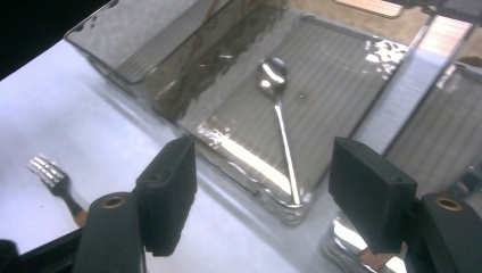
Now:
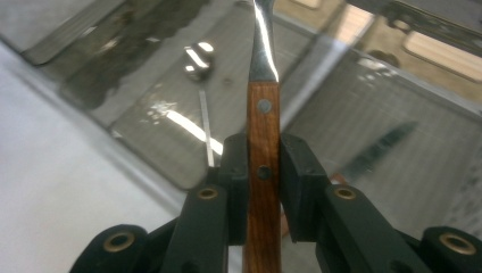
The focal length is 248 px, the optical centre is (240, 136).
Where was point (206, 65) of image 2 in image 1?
[281, 79]
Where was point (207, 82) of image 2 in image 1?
[281, 96]
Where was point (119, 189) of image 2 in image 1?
[200, 203]
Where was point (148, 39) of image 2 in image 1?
[222, 56]
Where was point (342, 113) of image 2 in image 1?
[437, 124]
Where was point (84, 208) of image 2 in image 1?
hidden
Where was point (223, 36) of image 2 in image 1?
[293, 50]
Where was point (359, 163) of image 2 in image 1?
[469, 181]
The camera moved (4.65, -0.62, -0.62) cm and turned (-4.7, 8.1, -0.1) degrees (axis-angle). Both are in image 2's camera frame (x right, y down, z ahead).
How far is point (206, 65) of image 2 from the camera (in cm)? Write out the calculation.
Match in image 1: (281, 79)
Lens distortion: small
Corrected for the turn = (281, 79) rotated by (4.7, -8.1, 0.1) degrees = (246, 58)
Shift in x = 246 - 206 = 40 px
Pixels from centre = 246 - 240 = 6 px
Depth = (focal length * move right - pixels from centre * move ahead) / shift = (248 * 4.65 - 6 * (-0.62)) / 40 = (1153.2 - (-3.72)) / 40 = 1156.92 / 40 = 28.9 cm
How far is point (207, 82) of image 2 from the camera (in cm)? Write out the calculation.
Match in image 1: (281, 96)
Lens distortion: small
Corrected for the turn = (281, 96) rotated by (4.7, -8.1, 0.1) degrees = (246, 75)
Shift in x = 246 - 207 = 39 px
Pixels from centre = 246 - 240 = 6 px
Depth = (focal length * move right - pixels from centre * move ahead) / shift = (248 * 4.65 - 6 * (-0.62)) / 39 = (1153.2 - (-3.72)) / 39 = 1156.92 / 39 = 29.7 cm
